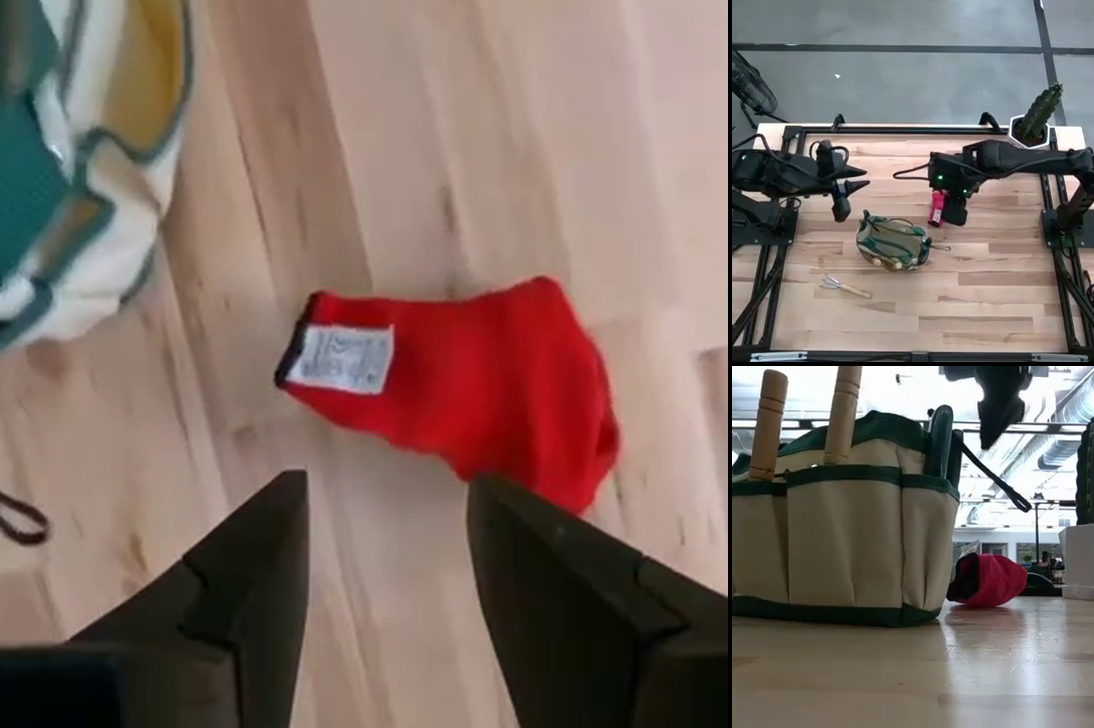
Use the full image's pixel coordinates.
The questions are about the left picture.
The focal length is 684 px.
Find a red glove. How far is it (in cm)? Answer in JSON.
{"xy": [481, 390], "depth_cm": 25.1}
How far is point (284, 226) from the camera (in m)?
0.308
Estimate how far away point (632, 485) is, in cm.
31.2
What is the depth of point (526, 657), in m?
0.086
